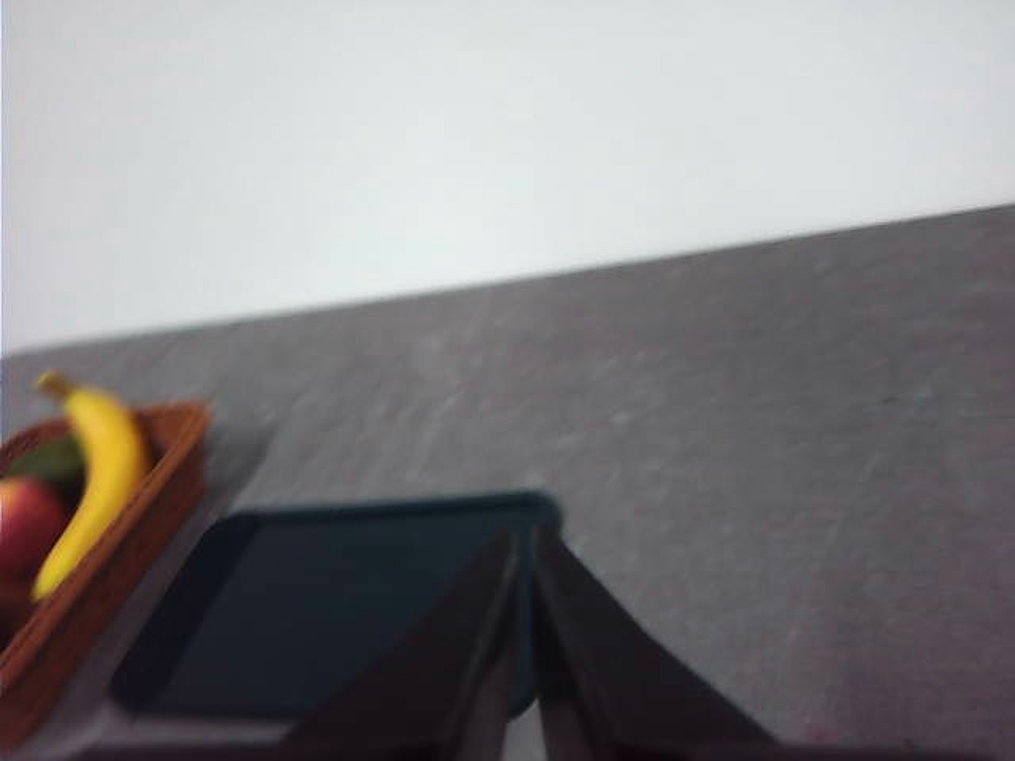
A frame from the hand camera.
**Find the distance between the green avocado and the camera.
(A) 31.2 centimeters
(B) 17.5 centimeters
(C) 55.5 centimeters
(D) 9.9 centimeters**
C

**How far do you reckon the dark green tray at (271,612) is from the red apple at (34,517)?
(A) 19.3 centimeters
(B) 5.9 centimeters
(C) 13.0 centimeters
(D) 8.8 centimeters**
A

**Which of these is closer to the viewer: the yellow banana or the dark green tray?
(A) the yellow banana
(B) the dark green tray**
B

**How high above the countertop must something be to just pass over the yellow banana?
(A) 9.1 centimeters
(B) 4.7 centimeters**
A

